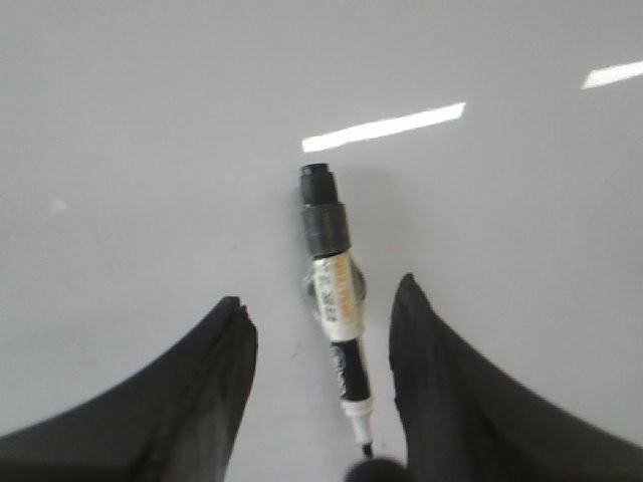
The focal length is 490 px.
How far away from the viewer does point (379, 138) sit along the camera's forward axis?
0.235 m

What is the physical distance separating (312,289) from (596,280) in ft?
0.473

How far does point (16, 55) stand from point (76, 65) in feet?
0.085

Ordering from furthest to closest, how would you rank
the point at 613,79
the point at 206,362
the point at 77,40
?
the point at 613,79 → the point at 77,40 → the point at 206,362

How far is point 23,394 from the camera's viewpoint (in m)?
0.237

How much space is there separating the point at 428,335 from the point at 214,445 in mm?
45

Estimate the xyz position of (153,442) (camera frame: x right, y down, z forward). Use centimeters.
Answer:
(-2.1, 2.8, 6.2)

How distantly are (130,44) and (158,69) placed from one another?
16 mm

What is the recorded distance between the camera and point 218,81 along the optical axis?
227 mm

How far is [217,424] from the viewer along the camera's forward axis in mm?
93

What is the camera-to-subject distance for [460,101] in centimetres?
23.6

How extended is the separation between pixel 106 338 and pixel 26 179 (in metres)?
0.082

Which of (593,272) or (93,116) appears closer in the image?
(93,116)

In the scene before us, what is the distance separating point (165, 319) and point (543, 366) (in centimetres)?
19.1

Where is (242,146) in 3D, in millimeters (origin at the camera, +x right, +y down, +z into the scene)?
(-37, -34, 231)

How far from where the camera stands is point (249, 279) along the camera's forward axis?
0.239 metres

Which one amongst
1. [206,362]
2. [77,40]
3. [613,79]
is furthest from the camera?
[613,79]

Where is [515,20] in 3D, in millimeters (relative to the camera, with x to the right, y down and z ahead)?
(91, -93, 234)

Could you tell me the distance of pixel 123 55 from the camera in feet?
0.729

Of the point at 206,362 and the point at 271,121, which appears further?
the point at 271,121

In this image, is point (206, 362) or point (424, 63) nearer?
point (206, 362)

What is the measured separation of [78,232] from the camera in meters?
0.230

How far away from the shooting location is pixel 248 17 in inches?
8.84
